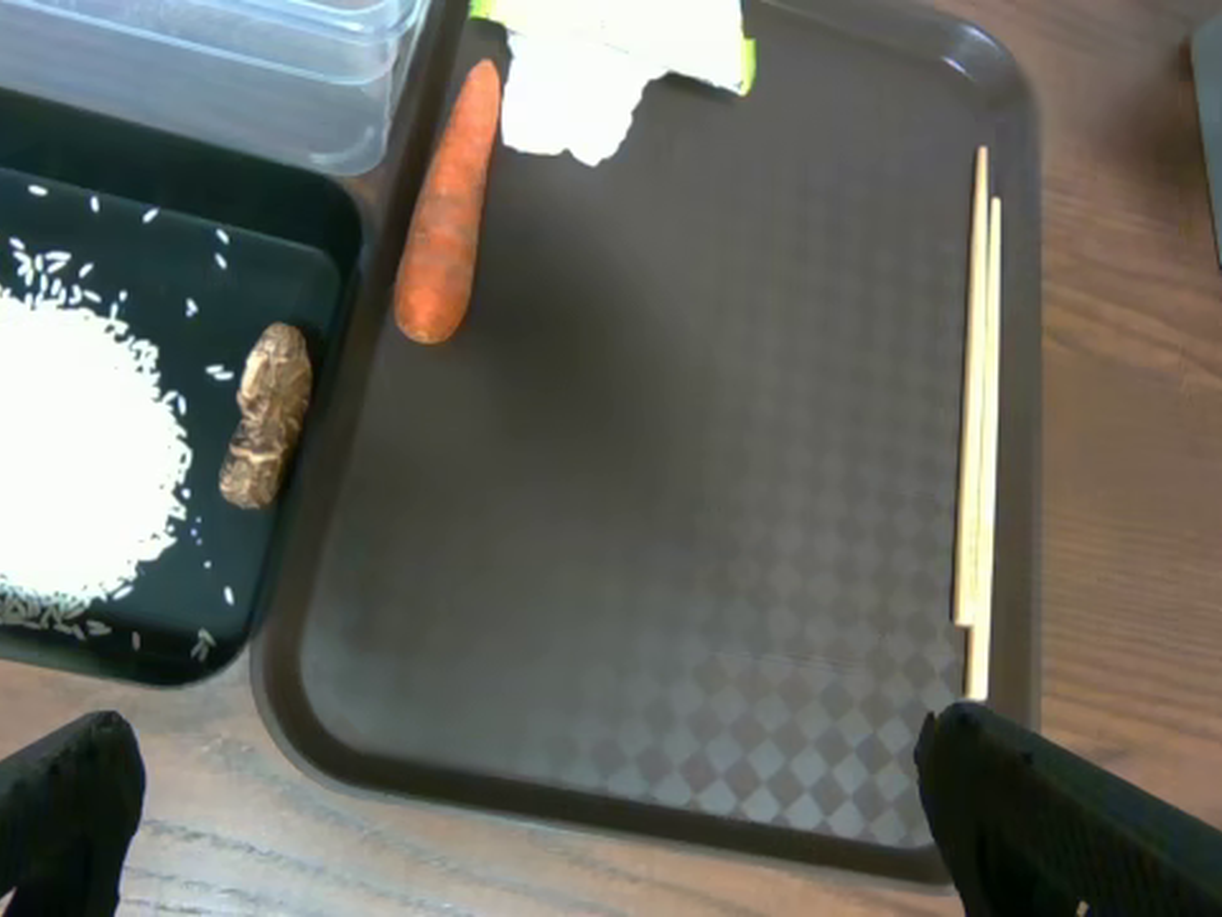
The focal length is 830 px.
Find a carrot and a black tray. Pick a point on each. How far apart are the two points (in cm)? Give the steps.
Carrot: pixel (444, 233), depth ≈ 34.0 cm
Black tray: pixel (609, 632), depth ≈ 31.6 cm
Gap in the image plane ≈ 17.2 cm
Depth gap = 34.0 - 31.6 = 2.4 cm
Straight-line distance = sqrt(gap in the image plane^2 + depth gap^2) = sqrt(17.2^2 + 2.4^2) = 17.4 cm
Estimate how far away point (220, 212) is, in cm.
32.9
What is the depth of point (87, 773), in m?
0.08
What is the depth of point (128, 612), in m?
0.29
